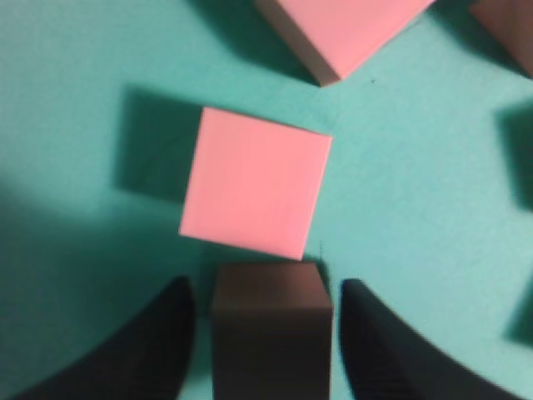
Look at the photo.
> Grasp planning: width of the small matte pinkish-red cube at 258,170?
The estimated width of the small matte pinkish-red cube at 258,170 is 30 millimeters.
> How far apart, point to point, are the pink-topped cube at 508,18 and the small matte pinkish-red cube at 258,170?
Measured in 3D, the distance from the pink-topped cube at 508,18 to the small matte pinkish-red cube at 258,170 is 77 millimeters.
